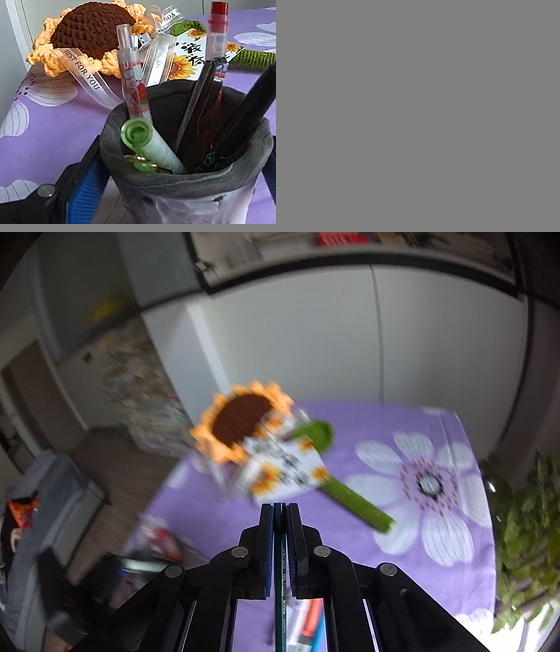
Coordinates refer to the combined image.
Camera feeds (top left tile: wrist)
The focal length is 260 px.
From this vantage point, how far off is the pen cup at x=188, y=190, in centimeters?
The camera is 7.8 cm from the pen cup at x=188, y=190.

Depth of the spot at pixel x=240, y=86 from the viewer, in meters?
Approximately 0.279 m.

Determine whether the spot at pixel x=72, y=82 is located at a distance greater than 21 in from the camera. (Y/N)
N.

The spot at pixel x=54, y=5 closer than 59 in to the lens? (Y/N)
Y.

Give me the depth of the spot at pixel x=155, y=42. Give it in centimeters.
28.7 cm or so.

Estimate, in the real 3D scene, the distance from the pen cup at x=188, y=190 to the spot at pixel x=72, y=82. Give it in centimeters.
About 30.4 cm, straight-line.

